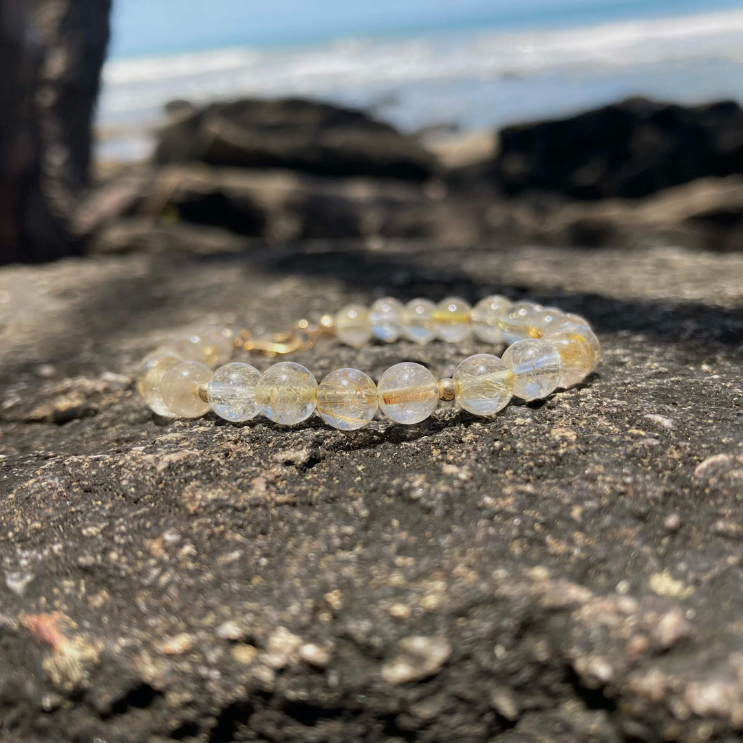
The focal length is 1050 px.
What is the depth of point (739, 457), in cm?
12.1
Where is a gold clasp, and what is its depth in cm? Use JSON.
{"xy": [288, 338], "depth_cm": 16.5}
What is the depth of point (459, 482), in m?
0.123
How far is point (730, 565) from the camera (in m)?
0.111
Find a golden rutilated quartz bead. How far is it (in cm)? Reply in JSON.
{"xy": [408, 392], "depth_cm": 13.6}
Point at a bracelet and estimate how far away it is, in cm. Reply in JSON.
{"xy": [353, 389], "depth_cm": 13.7}
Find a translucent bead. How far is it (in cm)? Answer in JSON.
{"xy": [156, 378], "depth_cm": 14.4}
